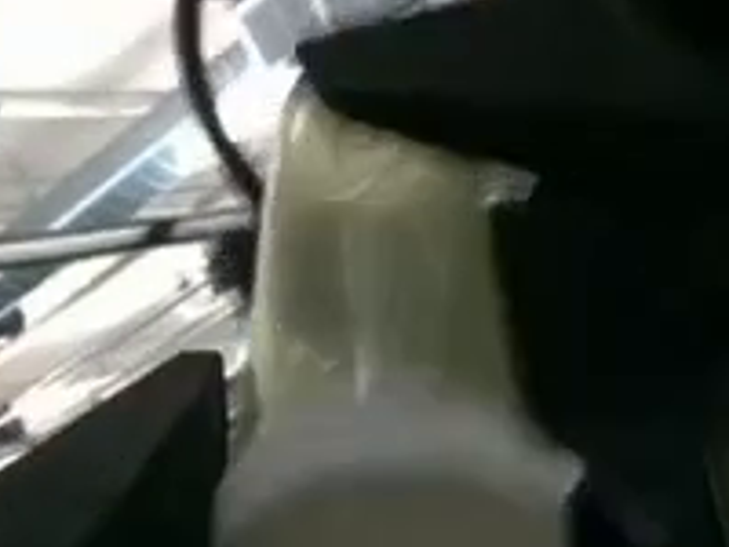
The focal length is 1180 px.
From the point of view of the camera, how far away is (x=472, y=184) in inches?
4.77

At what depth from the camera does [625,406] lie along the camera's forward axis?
143 mm

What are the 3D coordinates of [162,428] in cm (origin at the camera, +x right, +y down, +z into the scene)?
(-1.5, 1.1, 8.8)

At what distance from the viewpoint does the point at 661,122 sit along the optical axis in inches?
4.69

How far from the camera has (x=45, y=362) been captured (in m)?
4.642

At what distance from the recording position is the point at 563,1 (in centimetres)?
12.8

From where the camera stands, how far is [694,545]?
0.528 ft

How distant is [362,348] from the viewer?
0.116 m

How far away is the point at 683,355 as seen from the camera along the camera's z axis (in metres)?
0.143

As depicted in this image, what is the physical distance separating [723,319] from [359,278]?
5.3 cm

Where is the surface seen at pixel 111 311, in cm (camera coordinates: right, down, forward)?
(-99.9, 14.5, 468.3)

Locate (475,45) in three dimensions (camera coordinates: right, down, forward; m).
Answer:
(0.012, -0.024, 0.121)

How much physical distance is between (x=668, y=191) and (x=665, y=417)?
33mm

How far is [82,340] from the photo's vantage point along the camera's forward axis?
4.669 metres
